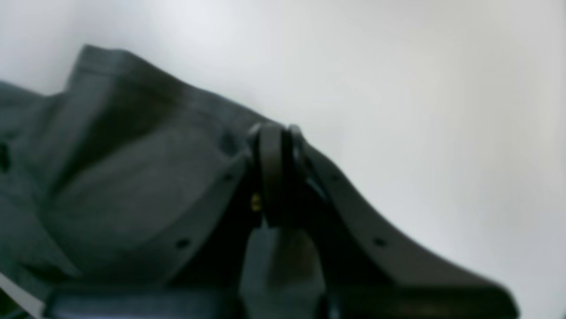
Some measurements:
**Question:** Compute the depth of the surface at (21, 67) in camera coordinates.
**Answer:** 0.155 metres from the camera.

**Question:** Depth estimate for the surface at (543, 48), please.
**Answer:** I'd estimate 0.139 metres.

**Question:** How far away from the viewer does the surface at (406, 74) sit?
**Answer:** That's 0.144 metres.

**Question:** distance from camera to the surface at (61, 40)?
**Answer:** It's 0.153 metres away.

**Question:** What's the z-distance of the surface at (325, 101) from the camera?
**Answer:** 0.147 metres or so.

